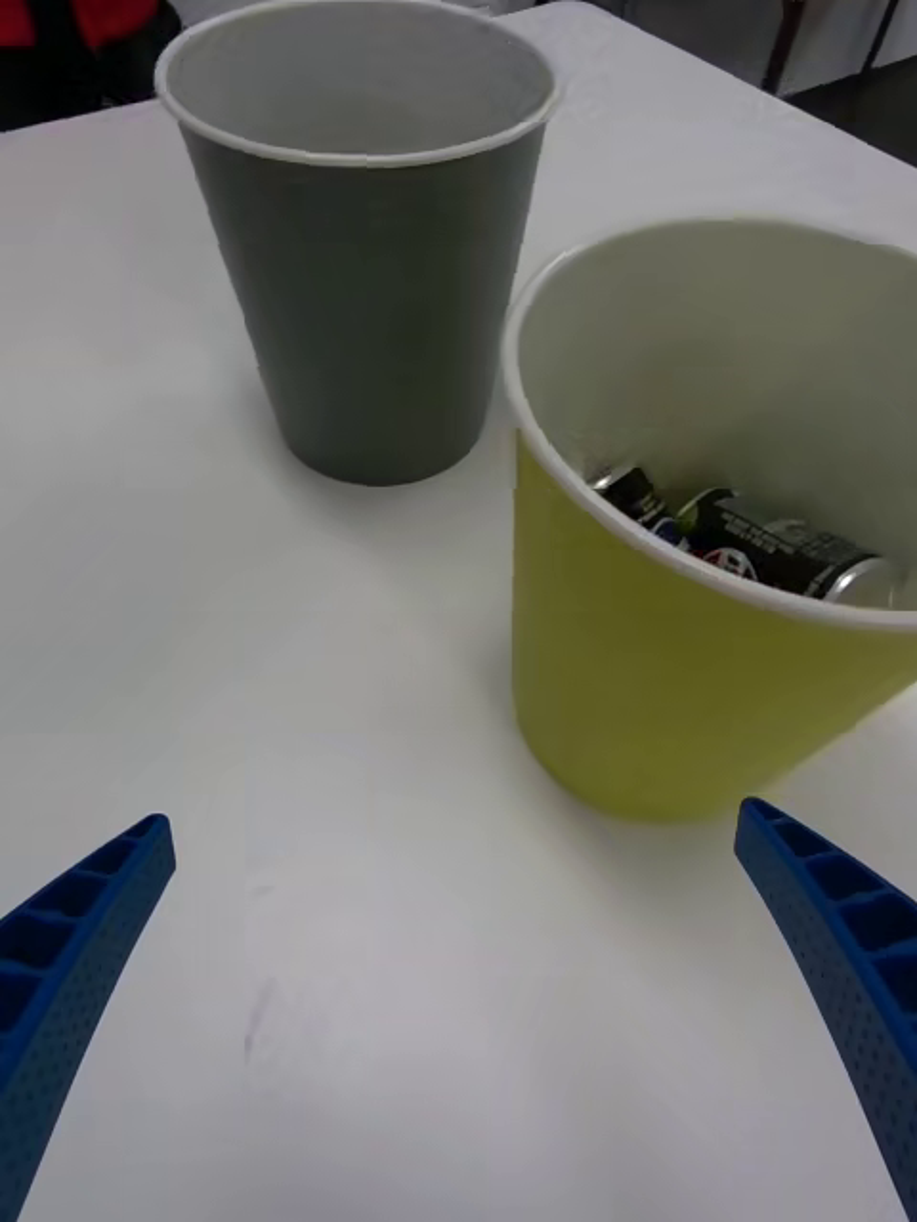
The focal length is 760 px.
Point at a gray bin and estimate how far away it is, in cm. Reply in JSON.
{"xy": [365, 228], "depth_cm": 35.8}
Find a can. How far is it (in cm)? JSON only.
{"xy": [755, 547], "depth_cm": 35.3}
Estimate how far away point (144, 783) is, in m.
0.385
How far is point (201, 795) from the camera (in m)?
0.385
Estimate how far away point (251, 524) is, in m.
0.495
